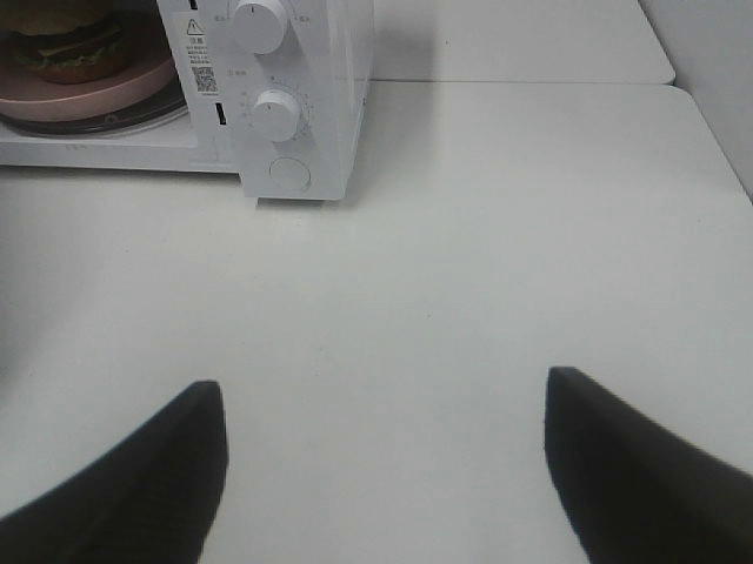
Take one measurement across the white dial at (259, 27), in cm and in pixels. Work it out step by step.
Real size ≈ 3.8 cm
Opposite edges: (231, 27), (287, 27)
Apparent size = 287 - 231 = 56 px
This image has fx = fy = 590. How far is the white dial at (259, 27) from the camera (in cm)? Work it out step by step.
Distance = focal length · real size / apparent size = 590 · 3.8 / 56 = 40.0 cm
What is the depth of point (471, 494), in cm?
36.1
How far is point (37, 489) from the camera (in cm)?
37.1
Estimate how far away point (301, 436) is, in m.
0.391
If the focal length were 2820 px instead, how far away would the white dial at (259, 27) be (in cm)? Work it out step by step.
Distance = focal length · real size / apparent size = 2820 · 3.8 / 56 = 191.4 cm
